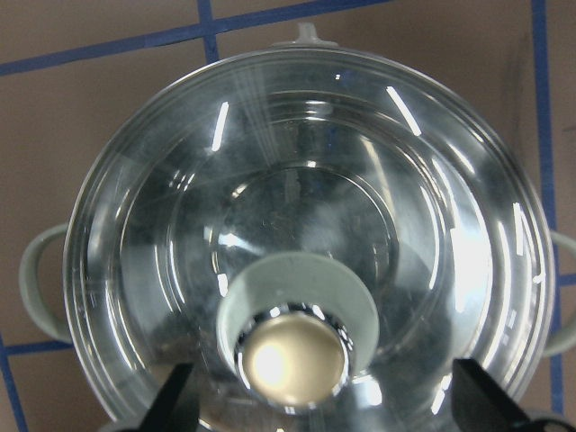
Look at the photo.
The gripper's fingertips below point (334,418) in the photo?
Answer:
no
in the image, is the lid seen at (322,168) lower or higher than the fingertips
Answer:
higher
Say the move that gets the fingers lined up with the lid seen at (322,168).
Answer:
1.0 centimetres to the right and 7.9 centimetres up
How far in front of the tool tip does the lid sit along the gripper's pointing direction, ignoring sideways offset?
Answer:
roughly 13.0 centimetres
